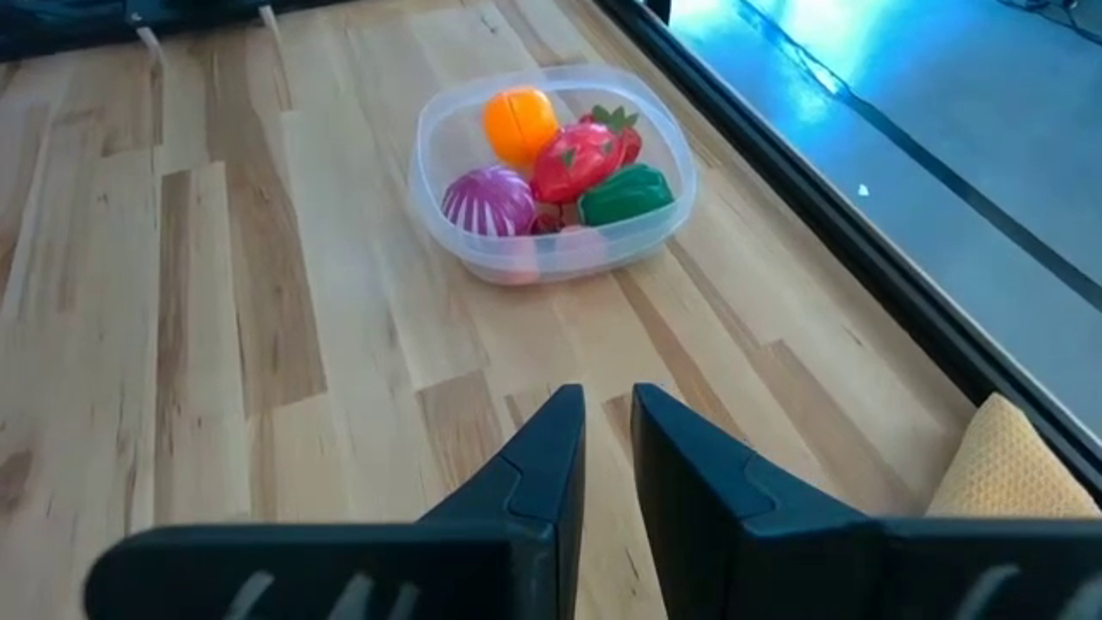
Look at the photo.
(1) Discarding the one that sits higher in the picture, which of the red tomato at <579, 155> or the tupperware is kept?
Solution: The tupperware
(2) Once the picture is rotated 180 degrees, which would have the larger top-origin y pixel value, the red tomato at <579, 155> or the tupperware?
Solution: The red tomato
